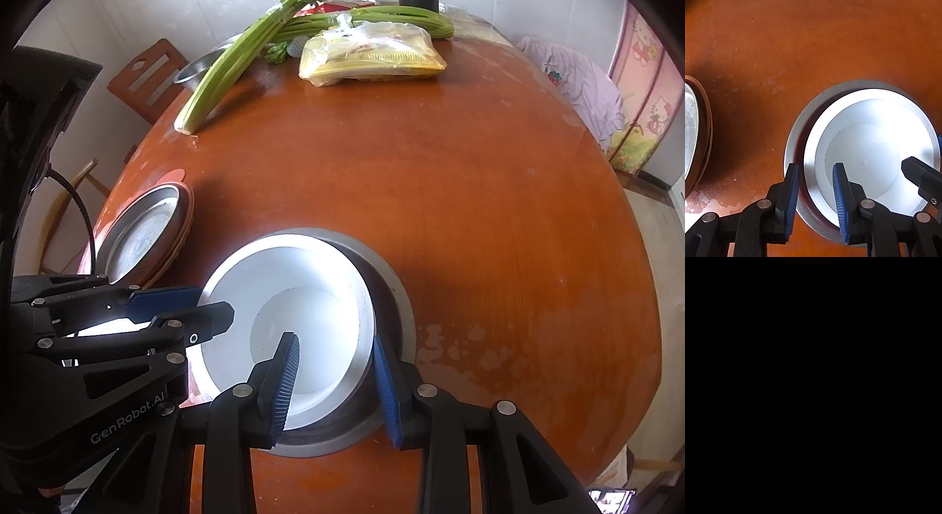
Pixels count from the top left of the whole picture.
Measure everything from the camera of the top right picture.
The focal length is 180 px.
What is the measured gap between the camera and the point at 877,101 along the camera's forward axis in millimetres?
134

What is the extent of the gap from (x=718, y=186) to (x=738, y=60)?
14.7 cm

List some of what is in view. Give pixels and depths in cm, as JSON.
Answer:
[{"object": "white bowl", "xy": [872, 151], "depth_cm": 15.5}, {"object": "wider metal bowl", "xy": [795, 134], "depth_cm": 14.1}]

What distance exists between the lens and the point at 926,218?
0.062 meters

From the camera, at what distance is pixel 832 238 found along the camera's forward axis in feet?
0.418

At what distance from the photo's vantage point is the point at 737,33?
20.6cm

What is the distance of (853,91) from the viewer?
0.493 ft

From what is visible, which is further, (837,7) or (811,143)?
(837,7)

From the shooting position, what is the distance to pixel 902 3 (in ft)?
0.794

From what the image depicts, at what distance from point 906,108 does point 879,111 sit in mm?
23

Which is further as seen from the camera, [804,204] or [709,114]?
[709,114]

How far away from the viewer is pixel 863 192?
9.1 cm

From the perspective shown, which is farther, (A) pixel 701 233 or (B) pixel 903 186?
(B) pixel 903 186

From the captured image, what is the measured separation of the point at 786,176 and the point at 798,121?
0.053 metres

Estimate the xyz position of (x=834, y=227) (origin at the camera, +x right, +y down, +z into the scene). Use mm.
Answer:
(16, 78, 128)

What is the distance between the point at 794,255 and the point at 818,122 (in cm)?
14.6

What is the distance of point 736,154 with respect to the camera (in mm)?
178

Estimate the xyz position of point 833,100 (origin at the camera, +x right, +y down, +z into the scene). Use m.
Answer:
(0.016, -0.022, 0.146)
